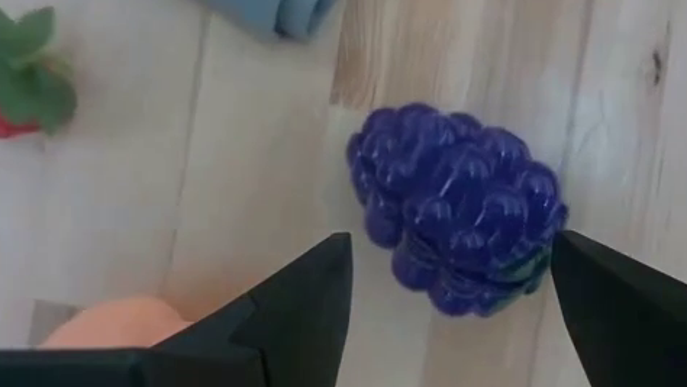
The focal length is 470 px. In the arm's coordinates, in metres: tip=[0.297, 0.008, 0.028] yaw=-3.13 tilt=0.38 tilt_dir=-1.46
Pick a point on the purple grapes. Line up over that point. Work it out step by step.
Purple grapes: pixel (458, 210)
Going straight down, the gripper lands at: (454, 248)
Offset right in the image: about 0.000 m
Offset up in the image: about 0.009 m
Image right, in the arm's axes = (cos(yaw), sin(yaw)) = (cos(-3.13), sin(-3.13)) = (-1.000, -0.012)
Image up, in the arm's axes = (-sin(yaw), cos(yaw)) = (0.012, -1.000)
Move = offset right * image right + offset up * image up = 0.000 * (-1.000, -0.012) + 0.009 * (0.012, -1.000) = (0.000, -0.009) m
Goal = tip + move = (0.297, 0.008) + (0.000, -0.009) = (0.297, -0.001) m
Distance to move = sqrt(0.000^2 + (-0.009)^2) = 0.009 m
Lined up before moving (within 0.02 m)? 0.009 < 0.02, so yes
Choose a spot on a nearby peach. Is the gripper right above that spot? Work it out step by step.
Nearby peach: pixel (118, 322)
Going straight down, the gripper lands at: (454, 248)
Offset right in the image: about -0.093 m
Offset up in the image: about -0.025 m
Image right, in the arm's axes = (cos(yaw), sin(yaw)) = (cos(-3.13), sin(-3.13)) = (-1.000, -0.012)
Image up, in the arm's axes = (-sin(yaw), cos(yaw)) = (0.012, -1.000)
Move = offset right * image right + offset up * image up = -0.093 * (-1.000, -0.012) + (-0.025) * (0.012, -1.000) = (0.093, 0.026) m
Goal = tip + move = (0.297, 0.008) + (0.093, 0.026) = (0.390, 0.034) m
Distance to move = sqrt(0.093^2 + 0.026^2) = 0.097 m
Lined up (within 0.02 m)? 0.097 >= 0.02, so no
